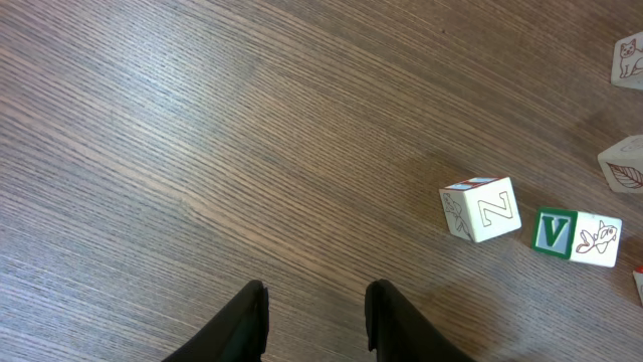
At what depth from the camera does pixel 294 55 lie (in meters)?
0.20

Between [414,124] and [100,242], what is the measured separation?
0.20m

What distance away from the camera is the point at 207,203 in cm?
19.0

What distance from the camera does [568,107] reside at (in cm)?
22.1

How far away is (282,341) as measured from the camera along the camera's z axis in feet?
0.65

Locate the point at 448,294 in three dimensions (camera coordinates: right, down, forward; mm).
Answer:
(82, 73, 211)

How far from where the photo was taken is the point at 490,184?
0.594 feet

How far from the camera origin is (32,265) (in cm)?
17.8

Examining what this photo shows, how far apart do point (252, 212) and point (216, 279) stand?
4.4cm

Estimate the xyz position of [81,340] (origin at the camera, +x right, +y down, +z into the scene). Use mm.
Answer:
(-136, 89, 182)

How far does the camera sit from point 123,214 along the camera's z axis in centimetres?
18.4

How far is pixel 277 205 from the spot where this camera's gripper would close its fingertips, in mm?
105

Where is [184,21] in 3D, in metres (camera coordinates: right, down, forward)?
(-0.080, -0.093, 0.188)

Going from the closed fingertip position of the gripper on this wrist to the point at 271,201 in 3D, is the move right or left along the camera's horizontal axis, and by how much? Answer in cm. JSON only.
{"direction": "left", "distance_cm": 2.9}

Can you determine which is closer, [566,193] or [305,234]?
[305,234]

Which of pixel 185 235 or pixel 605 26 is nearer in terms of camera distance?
pixel 185 235

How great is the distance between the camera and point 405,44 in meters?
0.20

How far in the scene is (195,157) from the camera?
0.19 metres

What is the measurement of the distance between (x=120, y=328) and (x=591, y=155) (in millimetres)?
321

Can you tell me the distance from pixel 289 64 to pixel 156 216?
0.388ft

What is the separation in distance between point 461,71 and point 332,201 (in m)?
0.12

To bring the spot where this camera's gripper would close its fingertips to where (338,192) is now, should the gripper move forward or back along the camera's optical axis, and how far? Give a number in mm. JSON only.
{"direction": "forward", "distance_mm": 105}

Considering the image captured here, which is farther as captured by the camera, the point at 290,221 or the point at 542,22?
the point at 542,22

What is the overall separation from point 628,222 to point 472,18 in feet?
0.59

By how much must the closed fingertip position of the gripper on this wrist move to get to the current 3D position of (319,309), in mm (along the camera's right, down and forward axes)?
(-1, 44, 104)
